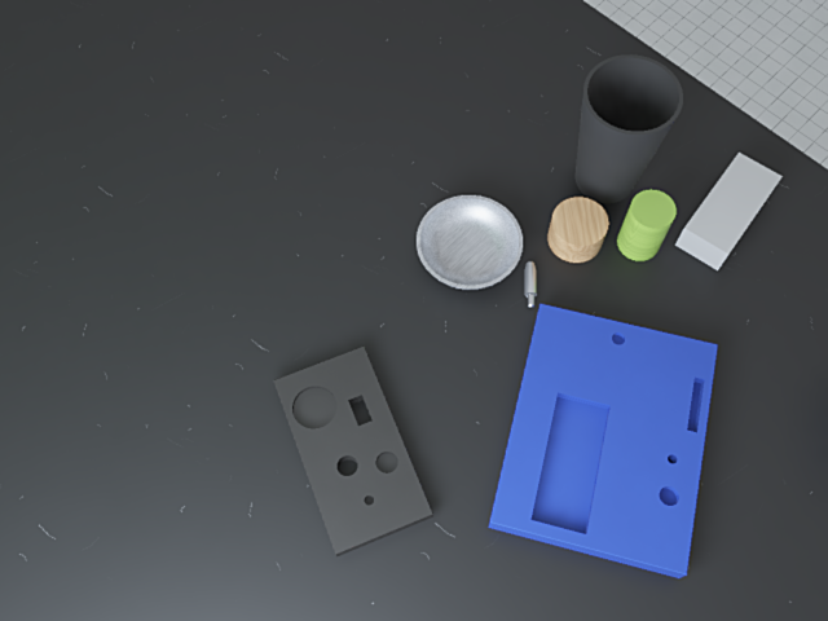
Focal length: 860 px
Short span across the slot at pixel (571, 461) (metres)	0.040
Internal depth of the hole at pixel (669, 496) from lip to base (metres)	0.007
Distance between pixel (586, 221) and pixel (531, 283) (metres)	0.067
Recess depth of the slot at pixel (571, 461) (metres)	0.009
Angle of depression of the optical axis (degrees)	66
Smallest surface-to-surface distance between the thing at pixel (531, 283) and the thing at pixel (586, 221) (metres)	0.022
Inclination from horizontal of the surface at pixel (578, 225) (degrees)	0
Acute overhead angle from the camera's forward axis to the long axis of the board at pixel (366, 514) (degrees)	19
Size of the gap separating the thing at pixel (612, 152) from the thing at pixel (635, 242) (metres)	0.019
